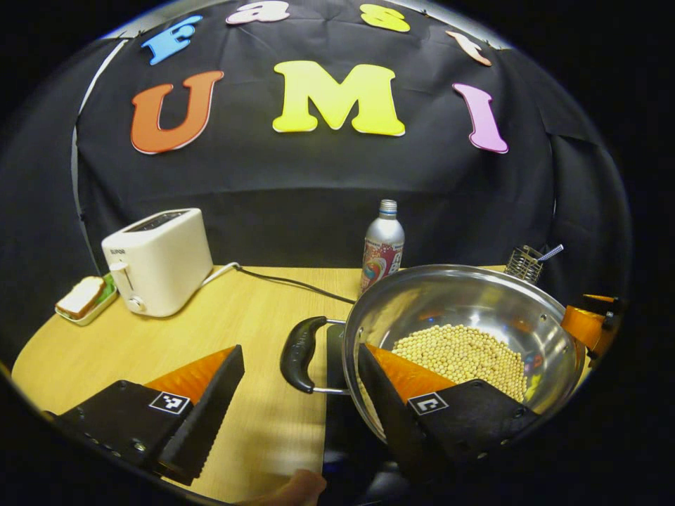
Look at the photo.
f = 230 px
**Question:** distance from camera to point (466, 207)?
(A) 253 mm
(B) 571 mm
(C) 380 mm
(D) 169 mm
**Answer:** B

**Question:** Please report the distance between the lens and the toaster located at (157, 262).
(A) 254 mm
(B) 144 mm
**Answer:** A

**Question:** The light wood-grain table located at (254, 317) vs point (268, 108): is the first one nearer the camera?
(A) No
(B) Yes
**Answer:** B

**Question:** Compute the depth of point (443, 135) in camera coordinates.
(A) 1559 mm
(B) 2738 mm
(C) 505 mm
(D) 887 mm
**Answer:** C

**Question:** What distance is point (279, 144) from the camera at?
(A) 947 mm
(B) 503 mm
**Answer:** B

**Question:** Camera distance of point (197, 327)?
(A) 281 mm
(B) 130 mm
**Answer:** A

